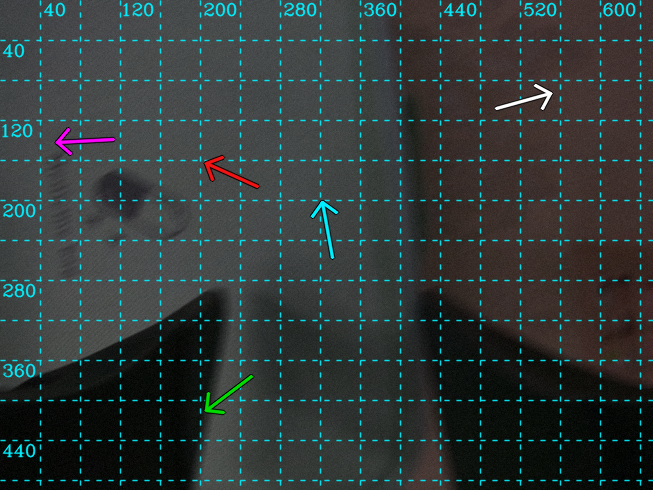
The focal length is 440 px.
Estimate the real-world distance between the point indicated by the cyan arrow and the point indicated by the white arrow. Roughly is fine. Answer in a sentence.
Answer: They're about 21 centimeters apart.
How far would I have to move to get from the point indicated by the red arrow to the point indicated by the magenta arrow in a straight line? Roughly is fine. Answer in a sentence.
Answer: I get 7 centimeters.
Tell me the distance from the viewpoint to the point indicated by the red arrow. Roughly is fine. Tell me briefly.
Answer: 17 centimeters from the camera.
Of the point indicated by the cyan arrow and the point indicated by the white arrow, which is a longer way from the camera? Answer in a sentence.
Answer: The point indicated by the white arrow is more distant.
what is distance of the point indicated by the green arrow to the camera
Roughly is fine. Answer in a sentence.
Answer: That's 13 centimeters.
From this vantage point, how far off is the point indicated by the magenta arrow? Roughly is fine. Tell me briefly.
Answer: About 19 centimeters.
